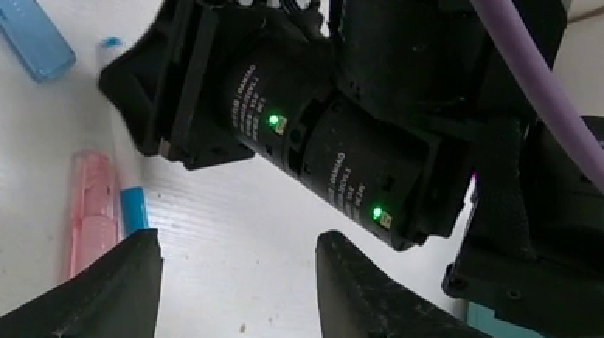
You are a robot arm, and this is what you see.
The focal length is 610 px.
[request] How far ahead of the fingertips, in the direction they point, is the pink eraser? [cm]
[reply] About 12.0 cm
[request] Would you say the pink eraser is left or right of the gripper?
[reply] Left
